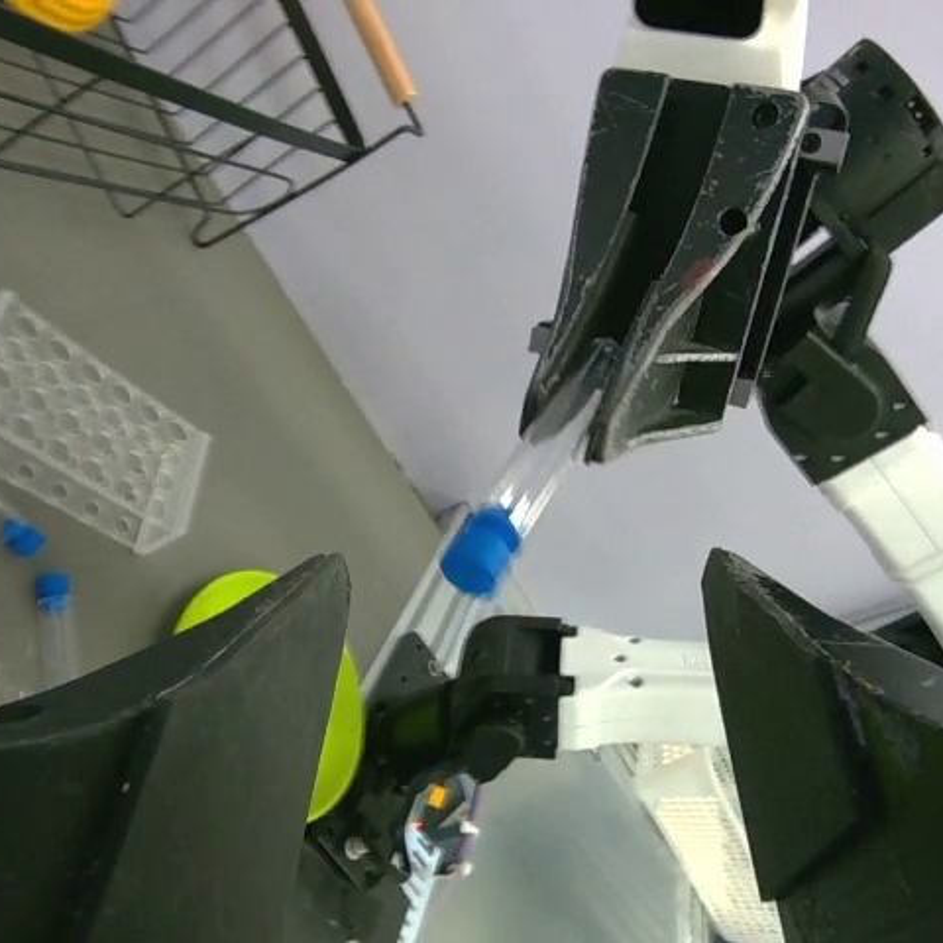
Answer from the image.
<question>will need to grip the blue cap at (478, 558), how wide is it</question>
<answer>I'd put it at 1.2 centimeters.</answer>
<question>Need to know how long the blue cap at (478, 558) is before moving on.</question>
<answer>Roughly 1.8 centimeters at its longest.</answer>
<question>Please determine how far apart the blue cap at (478, 558) and the rack at (203, 107) are.</question>
<answer>Roughly 35.5 centimeters.</answer>
<question>camera to the blue cap at (478, 558) distance pls</question>
<answer>The depth is 14.8 centimeters.</answer>
